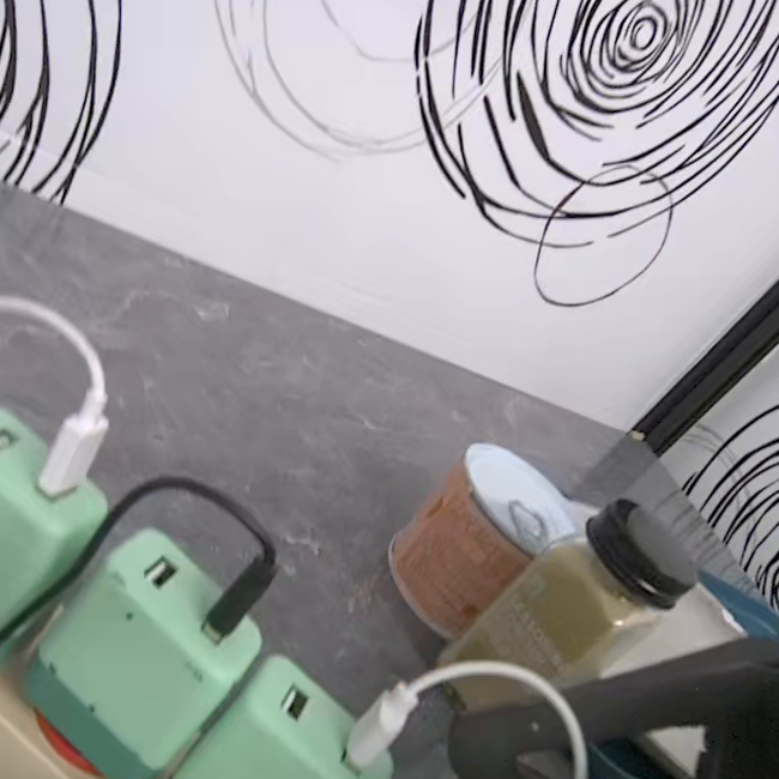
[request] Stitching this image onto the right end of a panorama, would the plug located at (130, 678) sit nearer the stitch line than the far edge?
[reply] yes
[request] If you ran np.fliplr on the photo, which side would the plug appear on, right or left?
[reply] right
